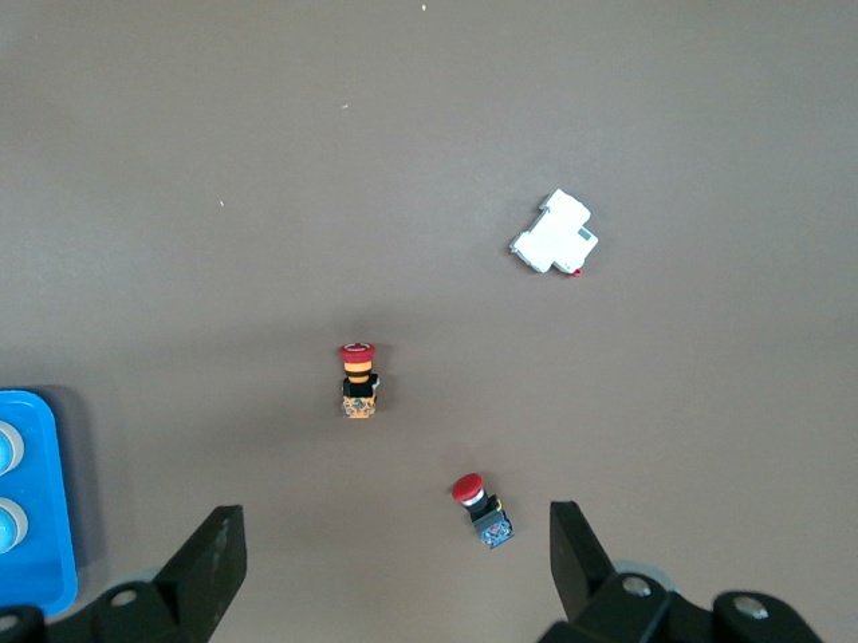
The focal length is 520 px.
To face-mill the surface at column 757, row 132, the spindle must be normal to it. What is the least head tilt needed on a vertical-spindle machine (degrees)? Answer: 0°
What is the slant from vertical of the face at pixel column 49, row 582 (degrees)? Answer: 47°
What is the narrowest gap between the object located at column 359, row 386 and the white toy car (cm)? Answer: 18 centimetres
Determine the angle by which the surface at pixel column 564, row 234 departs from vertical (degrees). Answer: 90°
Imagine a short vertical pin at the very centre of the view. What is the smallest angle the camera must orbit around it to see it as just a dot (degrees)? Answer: 8°
